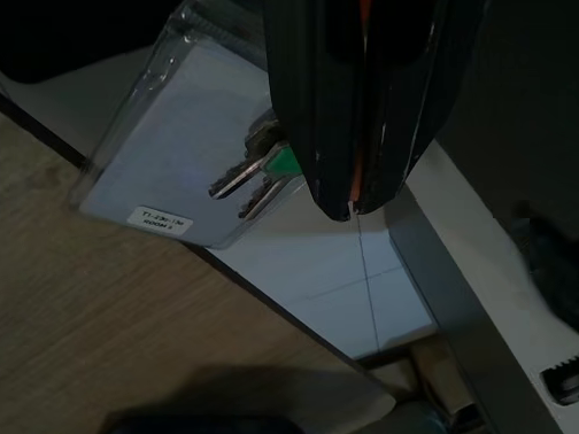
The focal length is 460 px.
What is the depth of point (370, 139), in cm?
7.8
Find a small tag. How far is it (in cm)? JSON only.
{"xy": [152, 219], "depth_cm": 16.7}
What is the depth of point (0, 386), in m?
0.228
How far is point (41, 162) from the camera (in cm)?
14.9
